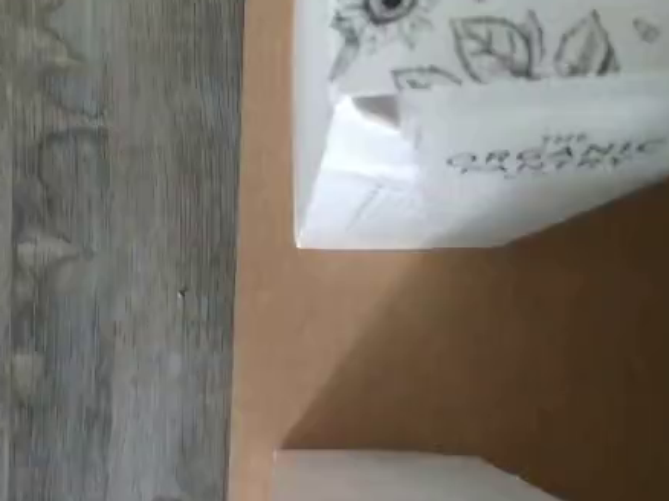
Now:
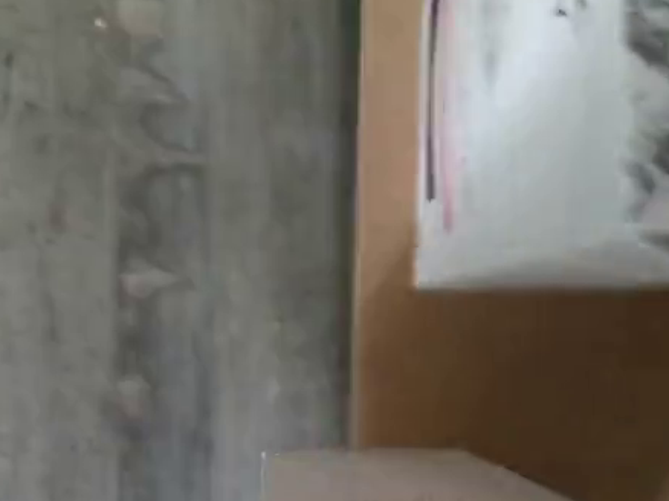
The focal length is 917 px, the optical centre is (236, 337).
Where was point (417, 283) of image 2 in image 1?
[298, 241]
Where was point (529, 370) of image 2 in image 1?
[418, 331]
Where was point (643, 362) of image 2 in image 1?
[540, 323]
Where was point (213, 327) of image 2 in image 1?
[112, 299]
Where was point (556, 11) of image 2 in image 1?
out of view
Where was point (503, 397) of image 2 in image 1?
[391, 361]
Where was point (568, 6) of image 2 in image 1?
out of view
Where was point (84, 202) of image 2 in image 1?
out of view
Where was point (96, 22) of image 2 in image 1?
out of view
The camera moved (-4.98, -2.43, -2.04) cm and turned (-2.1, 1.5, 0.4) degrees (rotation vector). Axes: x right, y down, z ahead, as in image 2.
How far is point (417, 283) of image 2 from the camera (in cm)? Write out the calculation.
Match in image 1: (298, 241)
Lens distortion: small
Corrected for the turn = (298, 241) rotated by (2.1, -1.5, -0.4) degrees = (273, 207)
Shift in x = 273 - 417 = -144 px
Pixels from centre = 273 - 236 = 37 px
Depth = (focal length * move right - pixels from centre * move ahead) / shift = (917 * (-4.98) - 37 * (-2.04)) / (-144) = (-4566.66 - (-75.48)) / (-144) = -4491.18 / (-144) = 31.2 cm
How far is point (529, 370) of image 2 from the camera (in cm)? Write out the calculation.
Match in image 1: (418, 331)
Lens distortion: small
Corrected for the turn = (418, 331) rotated by (2.1, -1.5, -0.4) degrees = (393, 296)
Shift in x = 393 - 529 = -136 px
Pixels from centre = 393 - 236 = 157 px
Depth = (focal length * move right - pixels from centre * move ahead) / shift = (917 * (-4.98) - 157 * (-2.04)) / (-136) = (-4566.66 - (-320.28)) / (-136) = -4246.38 / (-136) = 31.2 cm
